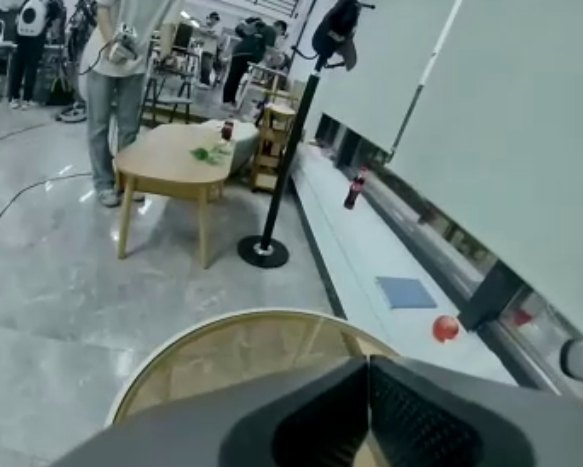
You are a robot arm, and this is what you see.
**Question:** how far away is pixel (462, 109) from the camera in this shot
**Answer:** 79.1cm

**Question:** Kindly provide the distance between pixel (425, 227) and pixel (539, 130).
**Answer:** 76.9cm

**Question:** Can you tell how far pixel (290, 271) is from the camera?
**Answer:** 146.3cm

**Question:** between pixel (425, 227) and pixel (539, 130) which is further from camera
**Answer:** Pixel (425, 227)

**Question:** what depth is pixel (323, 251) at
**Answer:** 147.2cm

